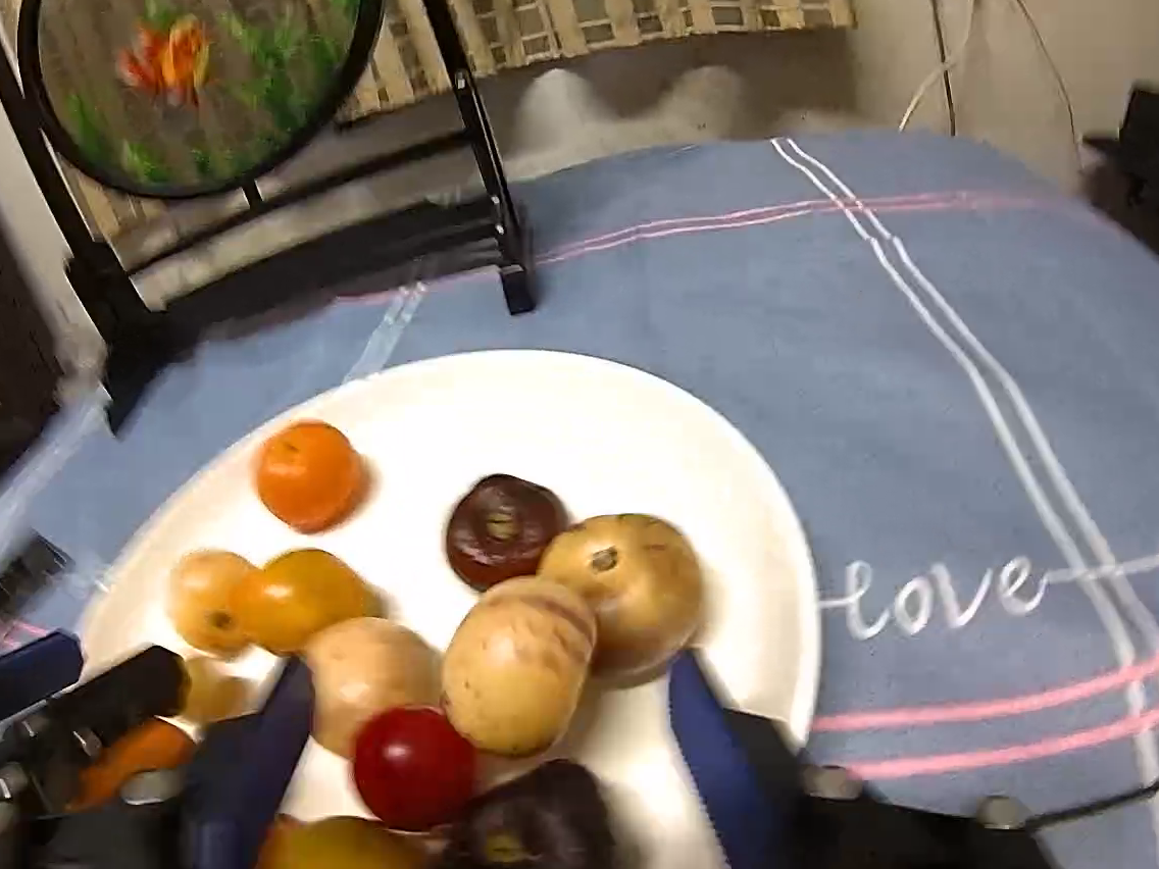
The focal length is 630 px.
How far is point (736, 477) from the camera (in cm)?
17.2
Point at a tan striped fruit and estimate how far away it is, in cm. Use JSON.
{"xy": [519, 676], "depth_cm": 12.6}
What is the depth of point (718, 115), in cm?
81.6
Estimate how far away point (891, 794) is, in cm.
11.7
